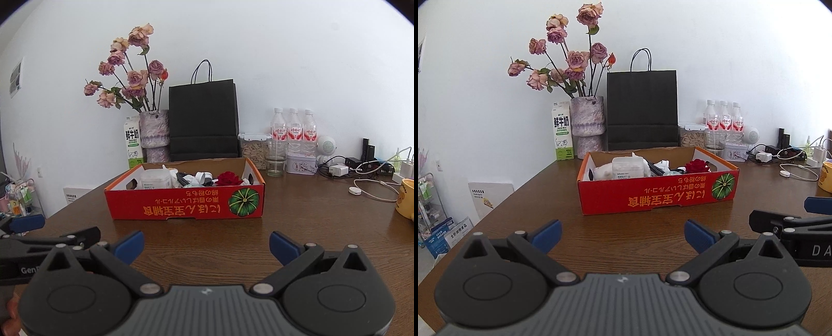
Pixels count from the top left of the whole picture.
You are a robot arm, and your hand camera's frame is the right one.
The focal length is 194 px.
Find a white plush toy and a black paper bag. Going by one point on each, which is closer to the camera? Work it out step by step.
White plush toy: pixel (603, 172), depth ≈ 46.1 cm
Black paper bag: pixel (642, 111), depth ≈ 66.3 cm
Compare the depths: 46.1 < 66.3
Closer to the camera: white plush toy
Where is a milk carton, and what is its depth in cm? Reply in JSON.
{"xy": [562, 130], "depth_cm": 72.3}
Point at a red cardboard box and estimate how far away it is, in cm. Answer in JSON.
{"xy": [656, 198], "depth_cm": 35.5}
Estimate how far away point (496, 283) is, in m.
0.046
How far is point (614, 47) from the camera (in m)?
0.682
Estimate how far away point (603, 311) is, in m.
0.043
